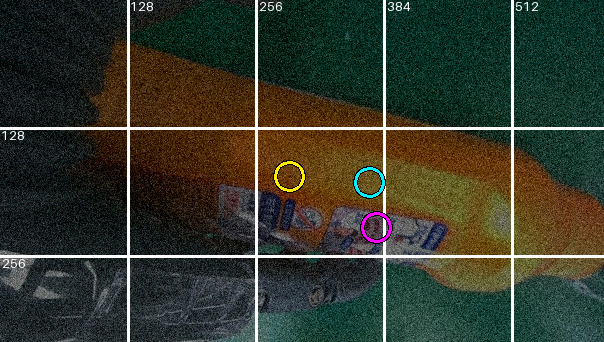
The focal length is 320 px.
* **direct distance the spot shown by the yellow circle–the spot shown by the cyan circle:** 4 cm
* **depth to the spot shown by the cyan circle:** 16 cm
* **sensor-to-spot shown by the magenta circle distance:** 16 cm
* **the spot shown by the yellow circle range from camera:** 15 cm
